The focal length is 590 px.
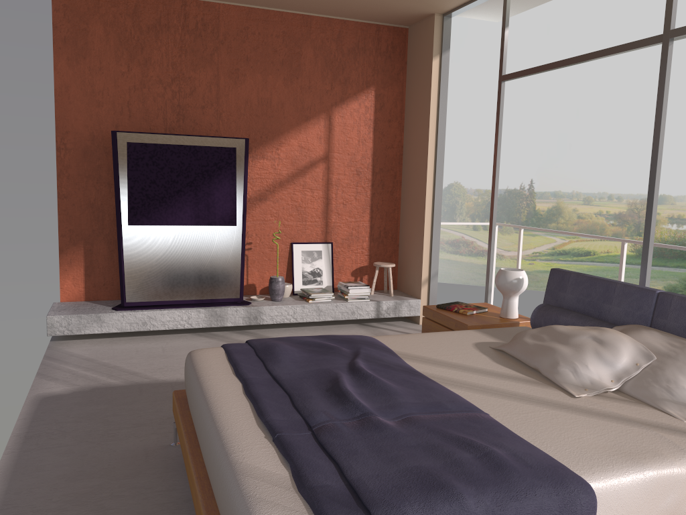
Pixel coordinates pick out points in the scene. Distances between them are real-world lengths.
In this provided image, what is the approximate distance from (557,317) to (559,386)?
848 millimetres

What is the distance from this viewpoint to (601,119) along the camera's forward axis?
20810mm

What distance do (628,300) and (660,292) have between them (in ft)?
0.64

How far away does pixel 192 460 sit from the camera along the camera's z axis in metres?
2.47

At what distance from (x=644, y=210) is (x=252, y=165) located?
1858 cm

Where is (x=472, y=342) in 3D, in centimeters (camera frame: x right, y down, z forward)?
(75, 50, 346)

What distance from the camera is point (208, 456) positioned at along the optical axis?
7.23 feet

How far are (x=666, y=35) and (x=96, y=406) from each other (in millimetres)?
4178

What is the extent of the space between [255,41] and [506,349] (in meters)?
4.14

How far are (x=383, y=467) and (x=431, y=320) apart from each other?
262cm

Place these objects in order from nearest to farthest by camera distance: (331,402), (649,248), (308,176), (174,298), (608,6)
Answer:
(331,402)
(649,248)
(174,298)
(308,176)
(608,6)

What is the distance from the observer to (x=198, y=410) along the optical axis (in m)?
2.50

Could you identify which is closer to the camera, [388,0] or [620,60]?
[388,0]

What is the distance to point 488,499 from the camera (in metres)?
1.72

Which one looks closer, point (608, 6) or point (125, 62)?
point (125, 62)

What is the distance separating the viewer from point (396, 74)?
21.2ft

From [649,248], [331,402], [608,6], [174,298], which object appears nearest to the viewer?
[331,402]

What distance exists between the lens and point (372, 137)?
645cm

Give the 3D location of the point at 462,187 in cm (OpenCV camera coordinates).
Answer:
(456, -267, 2264)

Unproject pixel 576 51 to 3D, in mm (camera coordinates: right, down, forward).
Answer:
(8191, -7227, 20842)

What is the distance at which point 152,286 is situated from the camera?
5380mm

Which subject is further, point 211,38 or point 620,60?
point 620,60

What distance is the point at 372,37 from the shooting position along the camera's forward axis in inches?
248
